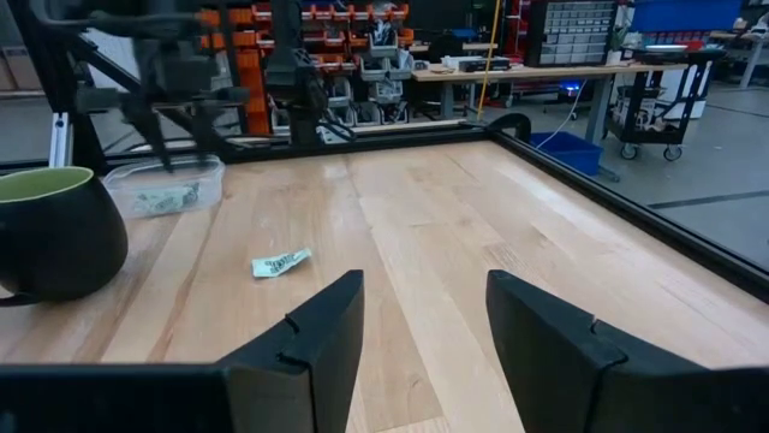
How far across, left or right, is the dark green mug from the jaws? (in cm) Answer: Left by 27.9 centimetres
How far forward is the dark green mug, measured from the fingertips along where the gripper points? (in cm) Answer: 20.0 centimetres
